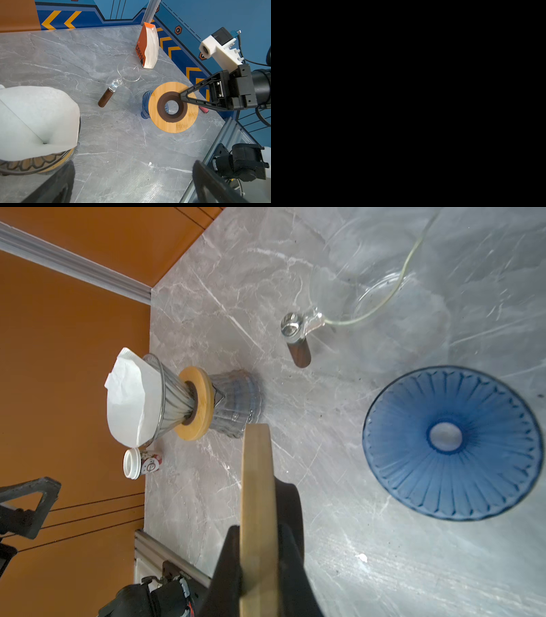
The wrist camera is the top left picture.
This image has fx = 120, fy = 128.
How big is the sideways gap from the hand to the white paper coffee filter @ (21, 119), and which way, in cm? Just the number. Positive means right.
-16.5
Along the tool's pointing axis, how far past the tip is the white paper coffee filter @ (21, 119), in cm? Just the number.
8.8
